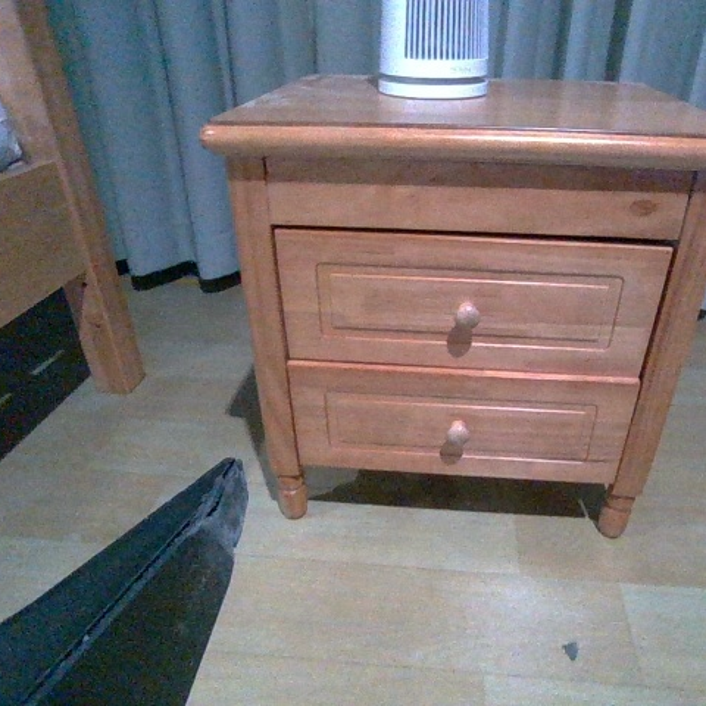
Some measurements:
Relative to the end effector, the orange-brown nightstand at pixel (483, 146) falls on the right.
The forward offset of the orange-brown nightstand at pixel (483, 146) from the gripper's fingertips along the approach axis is 41.4 centimetres.
